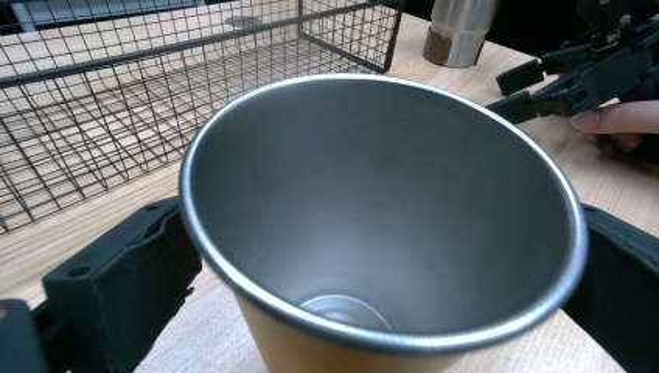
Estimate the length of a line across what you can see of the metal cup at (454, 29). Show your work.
Real size ≈ 6.3 cm
Edges: (430, 24), (485, 36)
Size in pixels = √((485 - 430)² + (36 - 24)²) = 56 px
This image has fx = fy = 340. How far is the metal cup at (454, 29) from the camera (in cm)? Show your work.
Distance from the camera = focal length · real size / size in pixels = 340 · 6.3 / 56 = 38.2 cm
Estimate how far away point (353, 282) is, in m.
0.145
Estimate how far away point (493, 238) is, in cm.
9.3
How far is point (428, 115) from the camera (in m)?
0.105
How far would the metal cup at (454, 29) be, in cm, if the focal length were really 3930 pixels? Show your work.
Distance from the camera = focal length · real size / size in pixels = 3930 · 6.3 / 56 = 442.1 cm
